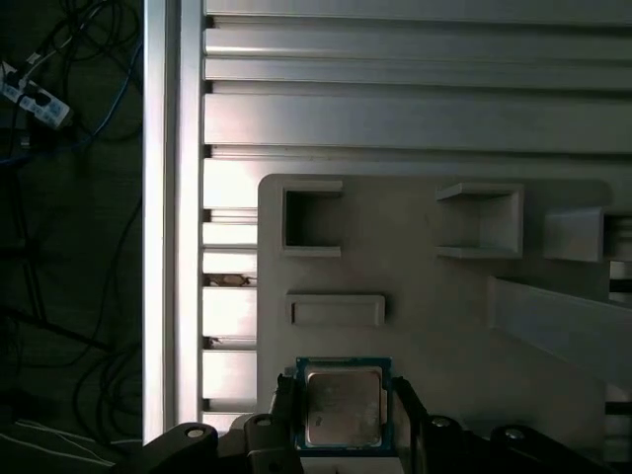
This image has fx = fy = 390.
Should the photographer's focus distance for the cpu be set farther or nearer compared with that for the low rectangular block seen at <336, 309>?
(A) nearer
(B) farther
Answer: A
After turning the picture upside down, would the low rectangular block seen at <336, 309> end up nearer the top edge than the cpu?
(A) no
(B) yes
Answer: A
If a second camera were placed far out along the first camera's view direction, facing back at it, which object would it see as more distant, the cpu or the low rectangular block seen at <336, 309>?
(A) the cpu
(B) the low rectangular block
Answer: A
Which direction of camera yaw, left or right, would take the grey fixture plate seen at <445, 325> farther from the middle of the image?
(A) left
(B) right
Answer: A
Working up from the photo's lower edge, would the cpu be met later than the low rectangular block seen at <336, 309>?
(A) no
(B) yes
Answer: A
